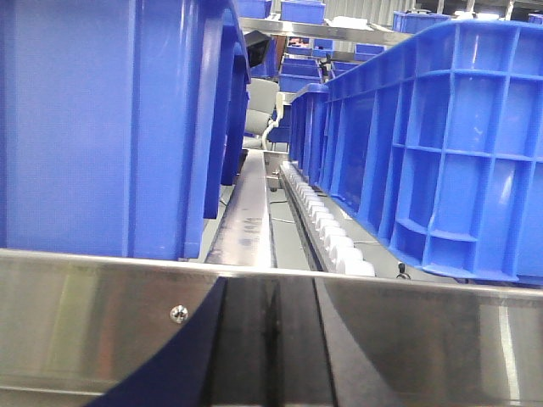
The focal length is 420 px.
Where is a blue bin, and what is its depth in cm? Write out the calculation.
Position in the image: (433, 160)
Endpoints: (431, 27), (431, 272)
Apparent size = 272 - 27 = 245 px
Actual size ~ 16.0 cm
Distance from the camera = focal length * actual size / apparent size = 420 * 16.0 / 245 = 27.4 cm
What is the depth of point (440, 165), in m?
0.256
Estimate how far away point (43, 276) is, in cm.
21.1
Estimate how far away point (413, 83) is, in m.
0.288
